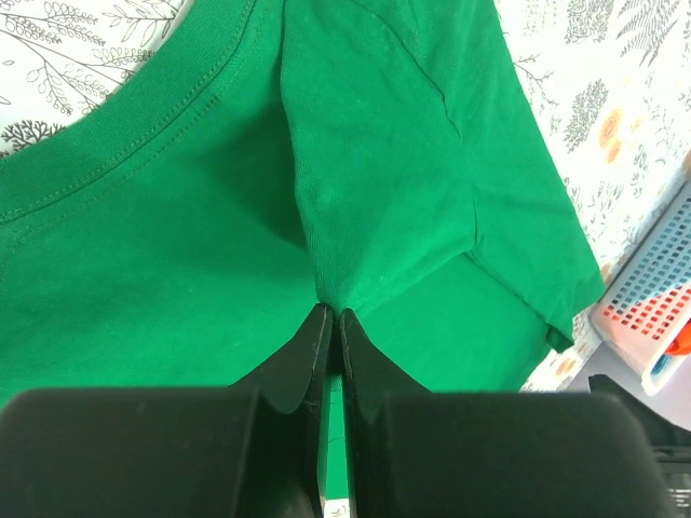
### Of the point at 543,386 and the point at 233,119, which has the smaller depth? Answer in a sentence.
The nearer one is the point at 233,119.

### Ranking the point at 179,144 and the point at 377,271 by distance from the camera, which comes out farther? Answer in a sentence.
The point at 377,271 is farther.

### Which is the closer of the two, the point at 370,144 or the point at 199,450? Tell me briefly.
Looks like the point at 199,450.

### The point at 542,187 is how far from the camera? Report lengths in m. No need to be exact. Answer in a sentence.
It's 0.35 m away.

